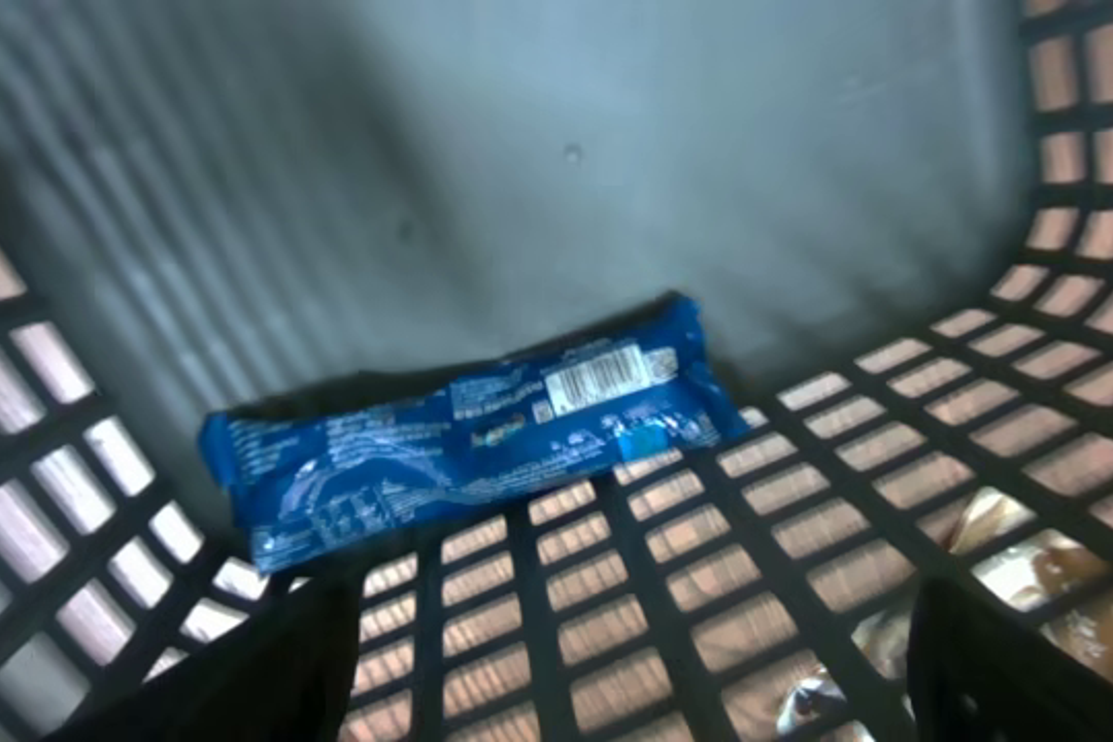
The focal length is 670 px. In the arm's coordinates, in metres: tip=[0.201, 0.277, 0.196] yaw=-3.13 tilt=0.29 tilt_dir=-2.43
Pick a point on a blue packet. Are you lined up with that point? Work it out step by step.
Blue packet: at (532, 423)
Spot straight below the gripper: (522, 339)
Error right in the picture ≈ 0.001 m
Error up in the picture ≈ -0.025 m
Picture right, in the arm's axes = (cos(yaw), sin(yaw)) = (cos(-3.13), sin(-3.13)) = (-1.000, -0.012)
Picture up, in the arm's axes = (-sin(yaw), cos(yaw)) = (0.012, -1.000)
Move = error right × picture right + error up × picture up = 0.001 × (-1.000, -0.012) + (-0.025) × (0.012, -1.000) = (-0.001, 0.025) m
Goal = tip + move = (0.201, 0.277) + (-0.001, 0.025) = (0.200, 0.302) m
Distance to move = √((-0.001)² + 0.025²) = 0.025 m
Lined up (within 0.02 m)? 0.025 ≥ 0.02, so no
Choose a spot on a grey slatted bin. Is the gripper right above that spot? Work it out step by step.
Grey slatted bin: at (619, 611)
Spot straight below the gripper: (522, 339)
Error right in the picture ≈ 0.019 m
Error up in the picture ≈ -0.064 m
Picture right, in the arm's axes = (cos(yaw), sin(yaw)) = (cos(-3.13), sin(-3.13)) = (-1.000, -0.012)
Picture up, in the arm's axes = (-sin(yaw), cos(yaw)) = (0.012, -1.000)
Move = error right × picture right + error up × picture up = 0.019 × (-1.000, -0.012) + (-0.064) × (0.012, -1.000) = (-0.020, 0.064) m
Goal = tip + move = (0.201, 0.277) + (-0.020, 0.064) = (0.181, 0.341) m
Distance to move = √((-0.020)² + 0.064²) = 0.067 m
Lined up (within 0.02 m)? 0.067 ≥ 0.02, so no
